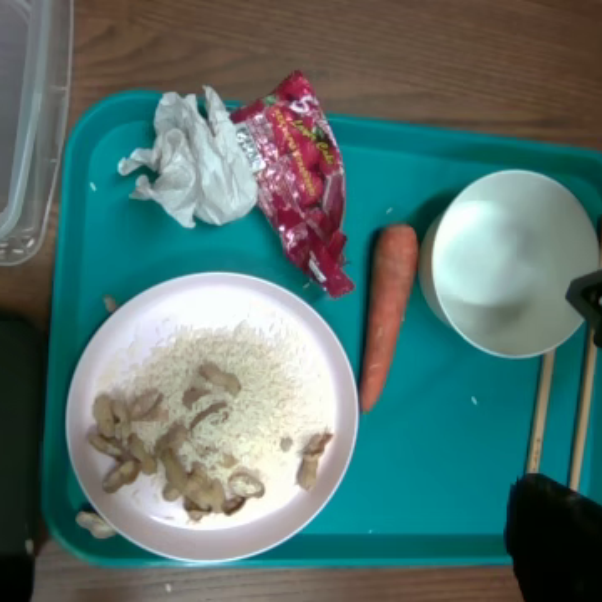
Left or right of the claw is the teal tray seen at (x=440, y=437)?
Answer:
Right.
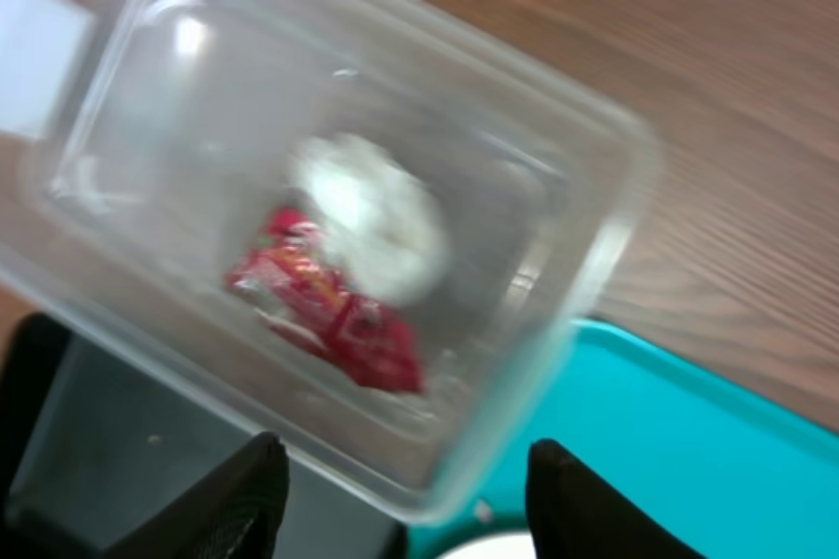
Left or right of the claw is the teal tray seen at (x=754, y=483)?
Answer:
Right.
